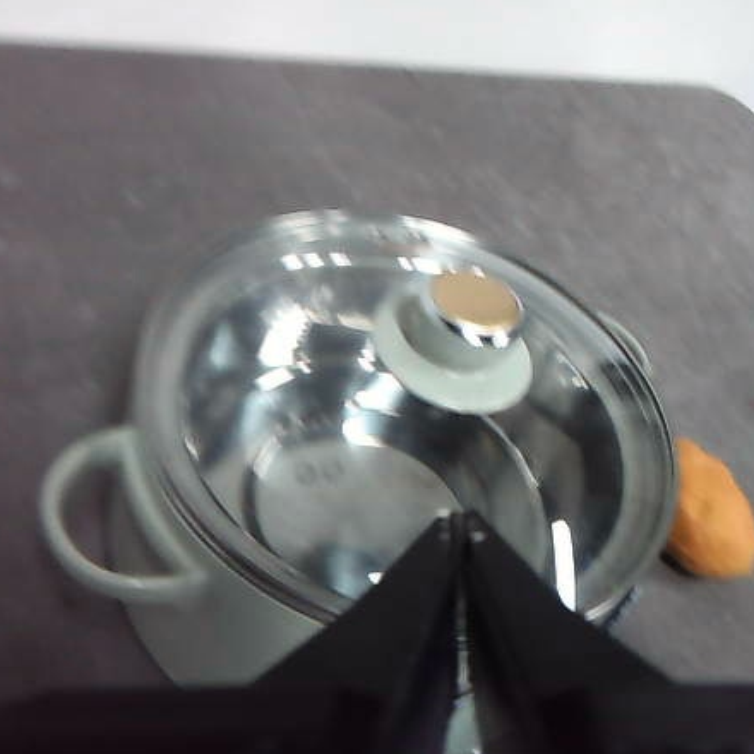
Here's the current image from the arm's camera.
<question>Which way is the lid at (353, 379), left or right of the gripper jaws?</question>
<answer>The lid at (353, 379) is positioned to the gripper's left.</answer>
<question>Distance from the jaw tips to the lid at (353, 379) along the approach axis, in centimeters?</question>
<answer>The forward distance from the fingertips along the tool axis to the lid at (353, 379) is 29.3 cm.</answer>
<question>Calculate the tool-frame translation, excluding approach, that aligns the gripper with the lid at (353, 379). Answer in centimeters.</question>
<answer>In the gripper frame, pointing the fingers straight at the lid at (353, 379) calls for a shift of 6.0 cm to the left and 8.0 cm down.</answer>
